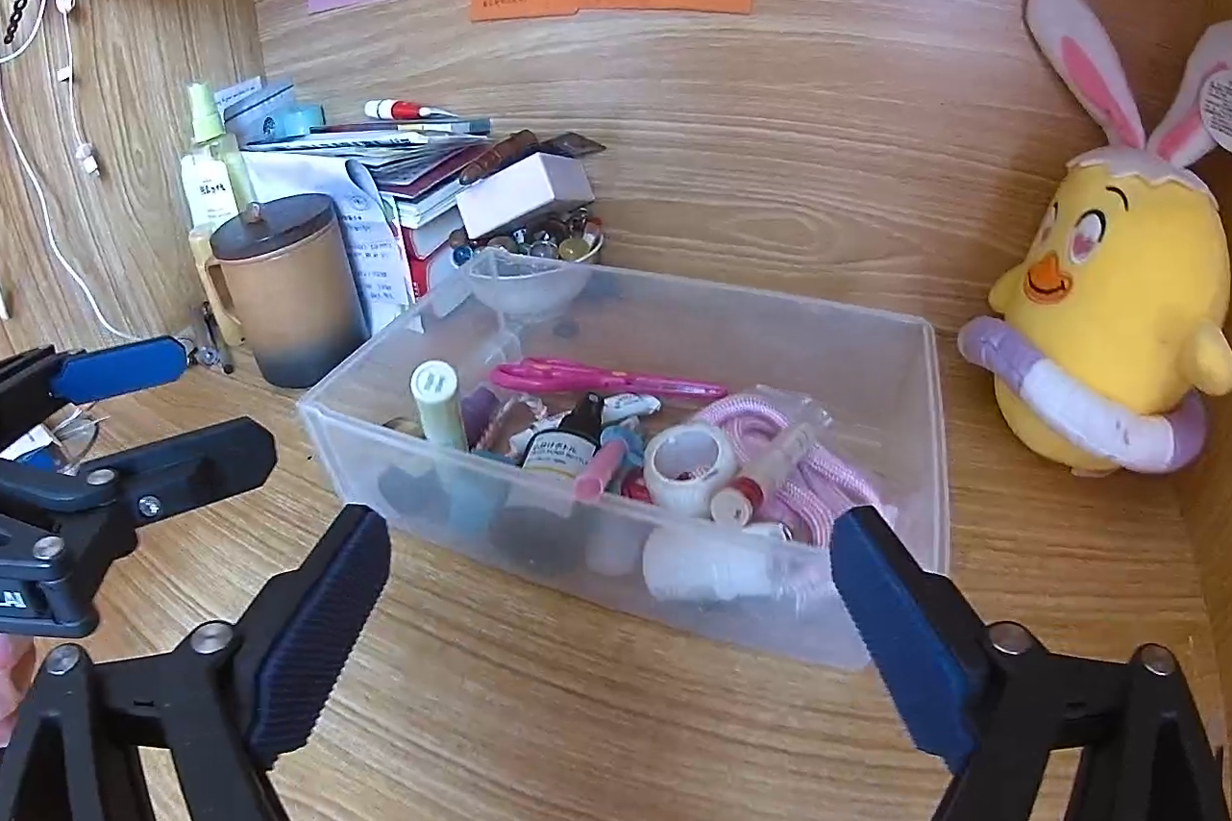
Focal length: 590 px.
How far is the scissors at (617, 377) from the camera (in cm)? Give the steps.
Physical size ≈ 12.1 cm
Endpoints: (491, 372), (702, 382)
Size in the image = √((702 - 491)² + (382 - 372)²) = 211 px
Depth = focal length · physical size / size in the image = 590 · 12.1 / 211 = 33.8 cm
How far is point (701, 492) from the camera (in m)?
0.22
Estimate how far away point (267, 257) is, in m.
0.32
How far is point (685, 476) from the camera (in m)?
0.24
